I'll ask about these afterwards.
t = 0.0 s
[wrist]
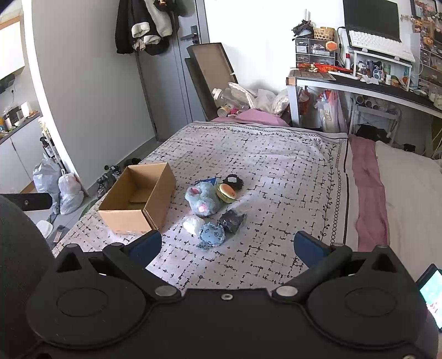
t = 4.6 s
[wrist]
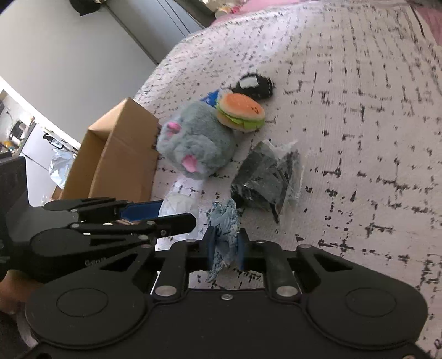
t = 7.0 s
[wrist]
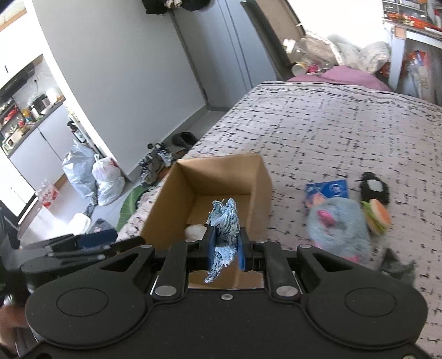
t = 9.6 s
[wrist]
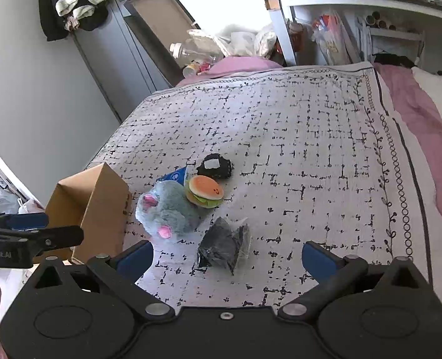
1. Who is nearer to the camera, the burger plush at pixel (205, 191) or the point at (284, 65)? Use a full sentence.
The nearer to the camera, of the burger plush at pixel (205, 191) and the point at (284, 65), is the burger plush at pixel (205, 191).
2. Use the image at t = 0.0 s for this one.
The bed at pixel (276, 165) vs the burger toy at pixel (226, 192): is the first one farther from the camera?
Yes
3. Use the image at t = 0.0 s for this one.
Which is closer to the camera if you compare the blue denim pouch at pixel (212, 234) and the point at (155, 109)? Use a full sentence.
Between the blue denim pouch at pixel (212, 234) and the point at (155, 109), the lens is nearest to the blue denim pouch at pixel (212, 234).
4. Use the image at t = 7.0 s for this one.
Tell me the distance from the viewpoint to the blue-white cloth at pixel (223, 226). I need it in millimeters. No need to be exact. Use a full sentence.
The blue-white cloth at pixel (223, 226) appears at a camera distance of 134 mm.
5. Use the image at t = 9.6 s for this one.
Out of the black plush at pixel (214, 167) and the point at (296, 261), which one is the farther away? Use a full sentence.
Of the black plush at pixel (214, 167) and the point at (296, 261), the one farther from the camera is the black plush at pixel (214, 167).
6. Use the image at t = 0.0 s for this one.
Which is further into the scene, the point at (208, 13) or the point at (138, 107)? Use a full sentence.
Measured from the camera, the farther of the point at (208, 13) and the point at (138, 107) is the point at (138, 107).
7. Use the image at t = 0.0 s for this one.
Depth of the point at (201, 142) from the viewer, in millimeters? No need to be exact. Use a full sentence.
The estimated depth of the point at (201, 142) from the camera is 863 mm.
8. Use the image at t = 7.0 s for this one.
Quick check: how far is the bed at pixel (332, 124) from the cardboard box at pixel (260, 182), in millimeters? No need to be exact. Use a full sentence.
As the crow flies, the bed at pixel (332, 124) to the cardboard box at pixel (260, 182) is 295 mm.
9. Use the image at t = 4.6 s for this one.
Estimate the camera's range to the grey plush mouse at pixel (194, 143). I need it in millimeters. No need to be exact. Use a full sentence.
The distance between the lens and the grey plush mouse at pixel (194, 143) is 196 mm.
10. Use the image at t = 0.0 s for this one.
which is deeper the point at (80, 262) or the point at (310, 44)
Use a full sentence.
Depth comparison of the point at (80, 262) and the point at (310, 44): the farther is the point at (310, 44).
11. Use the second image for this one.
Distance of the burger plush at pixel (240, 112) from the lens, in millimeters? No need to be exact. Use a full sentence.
The burger plush at pixel (240, 112) sits 209 mm from the camera.
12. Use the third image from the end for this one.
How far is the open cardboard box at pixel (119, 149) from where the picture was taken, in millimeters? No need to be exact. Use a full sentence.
As far as I can tell, the open cardboard box at pixel (119, 149) is 261 mm from the camera.
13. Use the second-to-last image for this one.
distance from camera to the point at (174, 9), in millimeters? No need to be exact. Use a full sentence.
The distance from the camera to the point at (174, 9) comes out to 1118 mm.
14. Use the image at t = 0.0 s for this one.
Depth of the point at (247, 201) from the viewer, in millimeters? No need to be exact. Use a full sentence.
Seen from the camera, the point at (247, 201) lies at a depth of 543 mm.
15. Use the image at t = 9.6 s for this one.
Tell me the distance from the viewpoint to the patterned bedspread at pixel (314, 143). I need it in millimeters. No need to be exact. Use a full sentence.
From where the picture was taken, the patterned bedspread at pixel (314, 143) is about 370 mm away.
